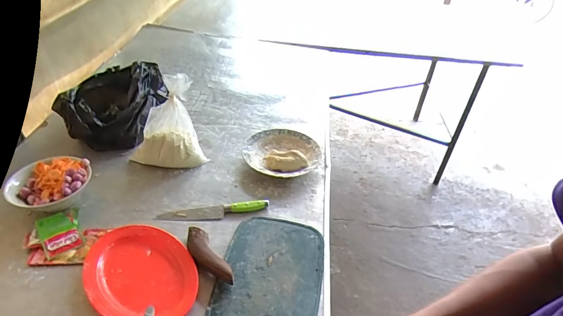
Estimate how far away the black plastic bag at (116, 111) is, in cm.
91.3
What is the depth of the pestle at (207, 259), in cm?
65.6
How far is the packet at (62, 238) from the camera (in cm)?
68.1
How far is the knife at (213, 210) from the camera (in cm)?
76.5
